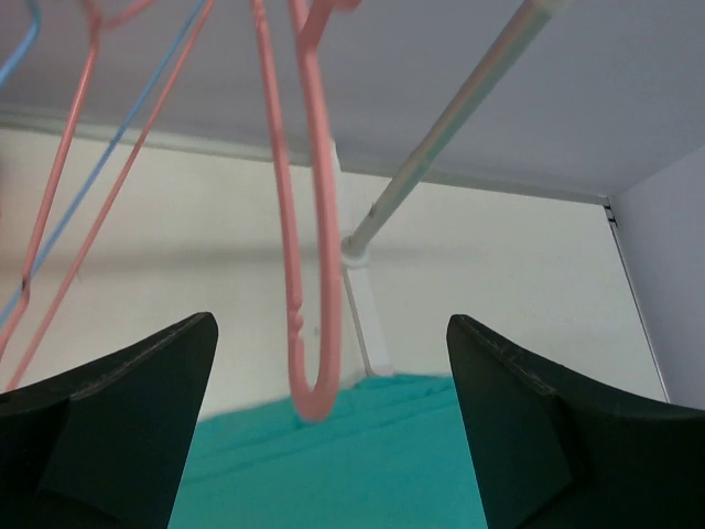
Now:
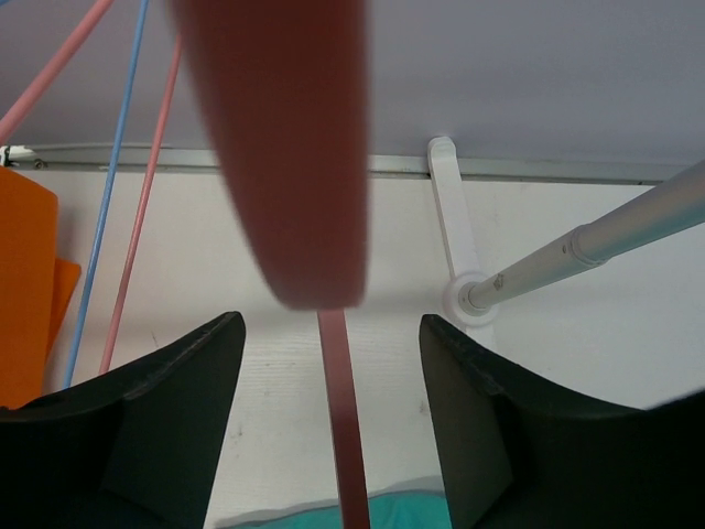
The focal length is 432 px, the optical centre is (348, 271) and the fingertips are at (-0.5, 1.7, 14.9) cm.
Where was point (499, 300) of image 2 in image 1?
[369, 247]
